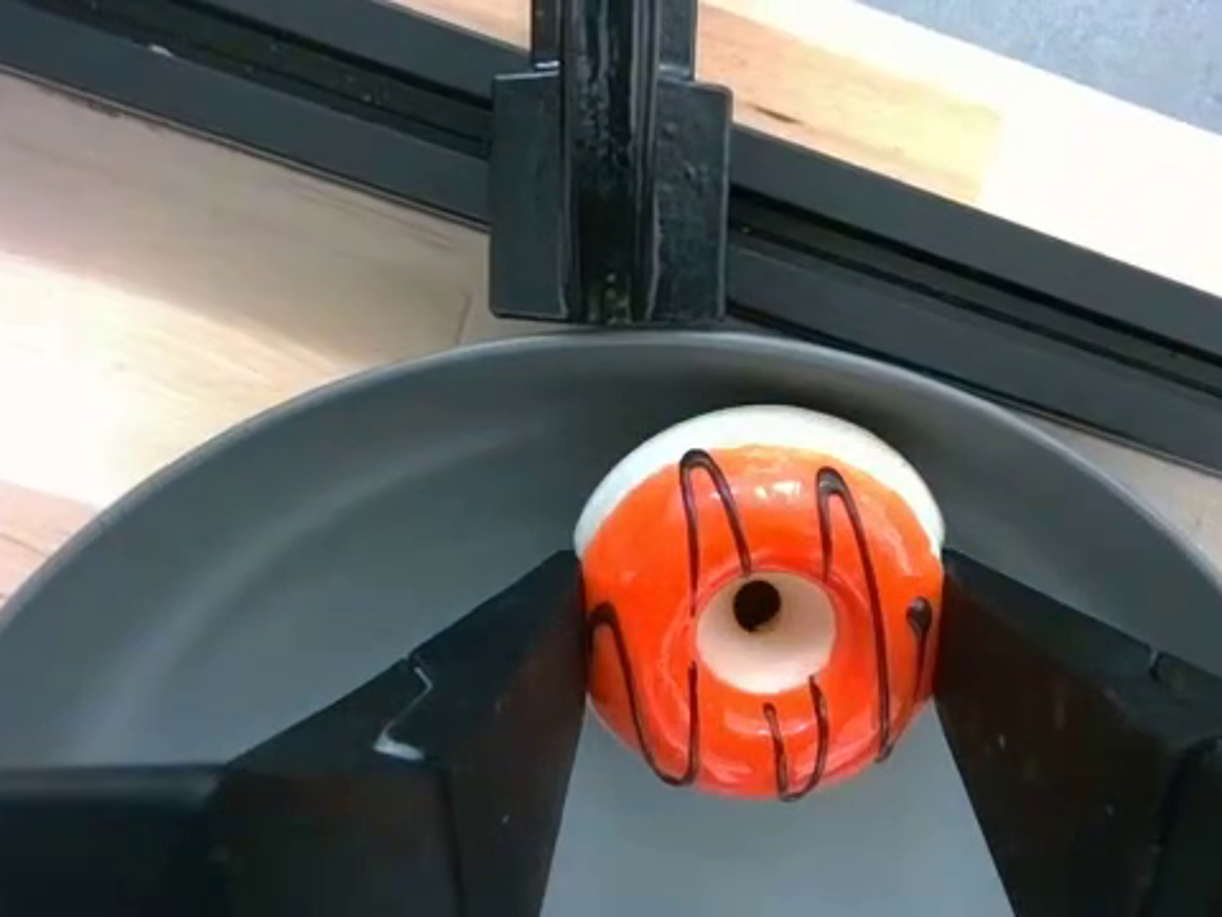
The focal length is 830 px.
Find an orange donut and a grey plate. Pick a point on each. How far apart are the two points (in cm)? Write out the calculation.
Orange donut: pixel (757, 536), depth: about 9.4 cm
Grey plate: pixel (332, 531), depth: about 10.9 cm
Gap in the image plane: about 5.5 cm
Depth gap = 10.9 - 9.4 = 1.5 cm
Straight-line distance = sqrt(gap in the image plane^2 + depth gap^2) = sqrt(5.5^2 + 1.5^2) = 5.7 cm
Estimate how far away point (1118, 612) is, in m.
0.110
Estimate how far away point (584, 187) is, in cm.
8.6
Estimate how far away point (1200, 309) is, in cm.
9.8
